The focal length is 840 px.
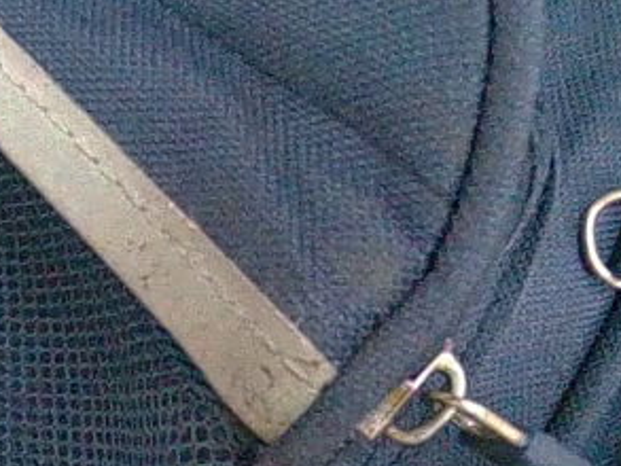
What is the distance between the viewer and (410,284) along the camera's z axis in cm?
8.2

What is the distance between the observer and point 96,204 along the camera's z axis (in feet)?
0.271

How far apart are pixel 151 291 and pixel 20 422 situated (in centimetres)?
2.7

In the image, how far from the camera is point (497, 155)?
0.278 ft

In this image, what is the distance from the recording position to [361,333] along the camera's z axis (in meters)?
0.080

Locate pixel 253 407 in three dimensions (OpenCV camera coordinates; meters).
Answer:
(-0.005, 0.017, 0.078)

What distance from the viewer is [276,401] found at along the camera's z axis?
0.256ft

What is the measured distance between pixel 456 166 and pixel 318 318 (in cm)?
2.0

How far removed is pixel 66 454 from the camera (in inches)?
3.59

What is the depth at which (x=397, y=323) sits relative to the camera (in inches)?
3.13

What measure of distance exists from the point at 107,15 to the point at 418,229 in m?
0.042

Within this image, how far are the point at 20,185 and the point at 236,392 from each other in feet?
0.131

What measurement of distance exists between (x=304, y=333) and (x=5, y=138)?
0.037m

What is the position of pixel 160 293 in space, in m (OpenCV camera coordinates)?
(-0.015, 0.006, 0.081)

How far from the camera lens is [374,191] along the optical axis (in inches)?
3.34

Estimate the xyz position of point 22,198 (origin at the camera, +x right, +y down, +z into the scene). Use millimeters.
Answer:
(-35, -4, 98)

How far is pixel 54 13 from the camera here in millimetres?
92
